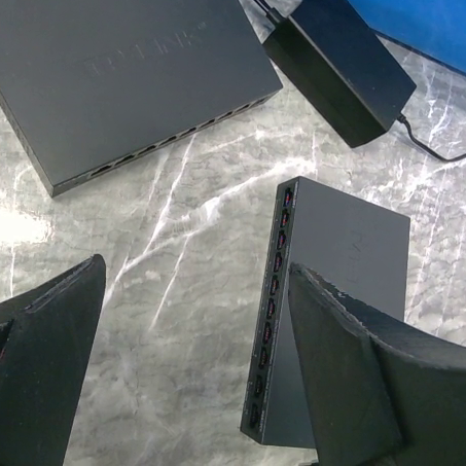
- How long do you think the plug @ column 323, row 46 is?
- Measured end to end, the plug @ column 323, row 46 is approximately 0.10 m.
- How broad is the plug @ column 323, row 46?
- In reality, the plug @ column 323, row 46 is 0.07 m wide.
- How far is the plug @ column 323, row 46 from where the picture was taken?
- Relative to the camera, the plug @ column 323, row 46 sits at a depth of 0.27 m.
